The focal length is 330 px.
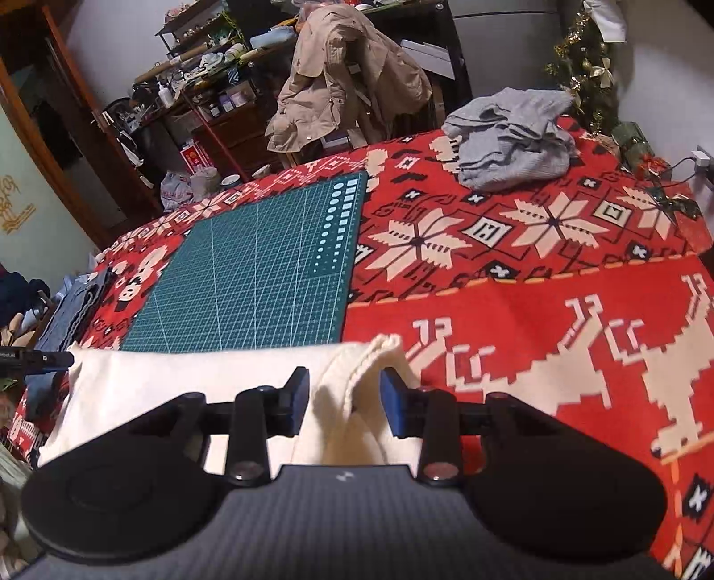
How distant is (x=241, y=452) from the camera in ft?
0.202

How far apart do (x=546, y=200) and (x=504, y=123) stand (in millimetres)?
93

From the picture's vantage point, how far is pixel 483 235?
26.3 centimetres

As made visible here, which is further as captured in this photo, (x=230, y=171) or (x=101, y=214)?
(x=101, y=214)

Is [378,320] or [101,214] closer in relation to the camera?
[378,320]

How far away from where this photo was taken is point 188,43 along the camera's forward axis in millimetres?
1522

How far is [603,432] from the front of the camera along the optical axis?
0.412ft

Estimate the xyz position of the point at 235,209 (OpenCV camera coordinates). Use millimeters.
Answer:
(-169, -132, 491)

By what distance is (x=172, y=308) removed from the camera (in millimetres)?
361

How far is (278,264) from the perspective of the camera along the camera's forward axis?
13.29 inches

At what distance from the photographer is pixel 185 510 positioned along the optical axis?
42 mm

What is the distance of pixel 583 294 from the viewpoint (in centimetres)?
18.7

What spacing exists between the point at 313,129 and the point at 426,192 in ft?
2.579

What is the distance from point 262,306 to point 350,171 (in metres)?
0.246

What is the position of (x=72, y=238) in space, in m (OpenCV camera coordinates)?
(-1.670, -0.343, 1.512)

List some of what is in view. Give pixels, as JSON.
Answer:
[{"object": "cream sweater", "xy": [201, 379]}]

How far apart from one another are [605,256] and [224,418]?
269mm

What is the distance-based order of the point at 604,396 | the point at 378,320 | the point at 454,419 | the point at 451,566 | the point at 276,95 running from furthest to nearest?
the point at 276,95, the point at 378,320, the point at 604,396, the point at 454,419, the point at 451,566
